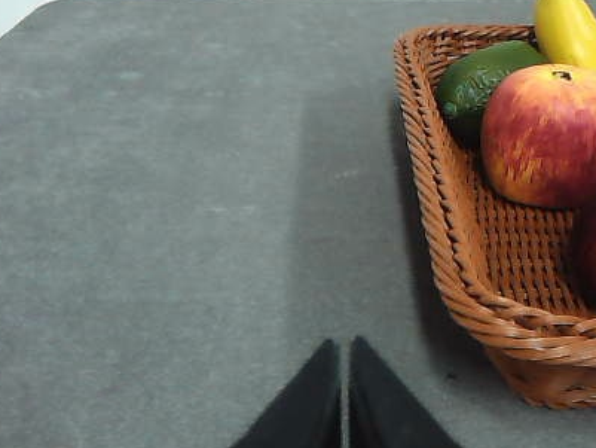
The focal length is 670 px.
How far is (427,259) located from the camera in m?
0.331

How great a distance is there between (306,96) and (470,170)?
0.158 meters

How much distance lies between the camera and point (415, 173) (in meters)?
0.288

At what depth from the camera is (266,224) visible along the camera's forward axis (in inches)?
14.12

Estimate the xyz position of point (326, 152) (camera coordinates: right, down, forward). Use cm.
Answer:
(1.8, -4.5, 42.2)

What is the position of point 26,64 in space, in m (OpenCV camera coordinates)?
(-0.212, -0.125, 0.542)

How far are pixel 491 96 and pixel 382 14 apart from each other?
33.3cm

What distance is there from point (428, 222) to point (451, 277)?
35 millimetres

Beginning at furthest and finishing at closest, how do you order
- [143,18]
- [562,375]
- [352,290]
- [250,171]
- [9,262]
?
[143,18] > [250,171] > [9,262] > [352,290] > [562,375]

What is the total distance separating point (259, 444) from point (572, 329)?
14.8 cm

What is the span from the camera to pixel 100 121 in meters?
0.459

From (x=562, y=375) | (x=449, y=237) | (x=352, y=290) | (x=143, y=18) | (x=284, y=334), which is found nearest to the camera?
(x=562, y=375)

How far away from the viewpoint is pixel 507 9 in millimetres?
652

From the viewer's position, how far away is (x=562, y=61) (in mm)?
390

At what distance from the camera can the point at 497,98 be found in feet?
1.088

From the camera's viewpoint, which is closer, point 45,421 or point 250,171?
point 45,421

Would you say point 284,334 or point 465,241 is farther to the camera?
point 284,334

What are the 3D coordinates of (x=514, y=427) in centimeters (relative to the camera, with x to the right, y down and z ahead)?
(8.1, 7.6, 25.0)

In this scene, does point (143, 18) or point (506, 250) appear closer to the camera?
point (506, 250)

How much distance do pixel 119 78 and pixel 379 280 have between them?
298mm

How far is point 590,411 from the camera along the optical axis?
25.5 cm

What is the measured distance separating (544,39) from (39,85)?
35.6cm

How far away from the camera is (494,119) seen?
0.333m
